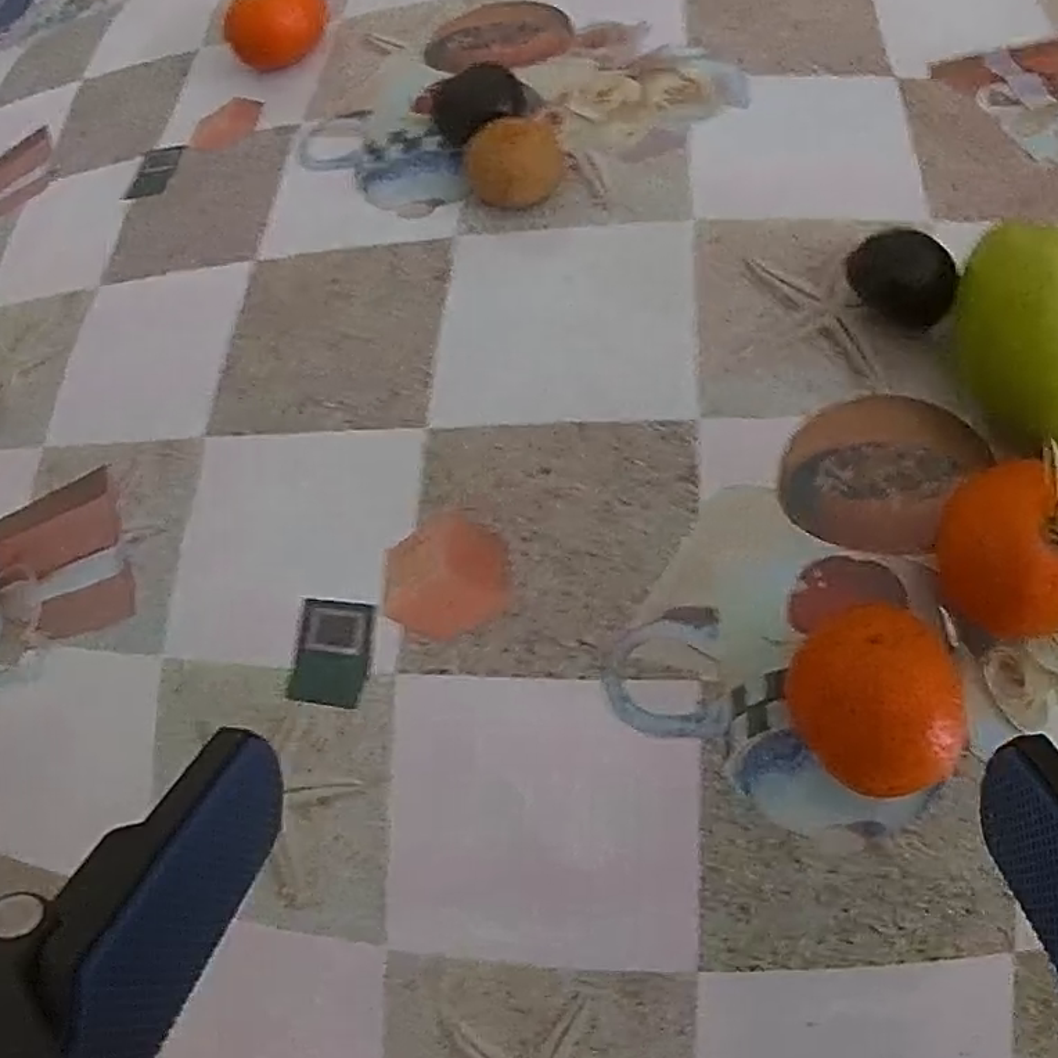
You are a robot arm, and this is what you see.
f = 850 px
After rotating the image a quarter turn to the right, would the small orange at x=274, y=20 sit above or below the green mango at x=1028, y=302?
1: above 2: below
1
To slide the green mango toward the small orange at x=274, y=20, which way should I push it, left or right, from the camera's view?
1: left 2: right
1
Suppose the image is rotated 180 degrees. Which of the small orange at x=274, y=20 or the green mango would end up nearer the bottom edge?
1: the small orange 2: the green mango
1
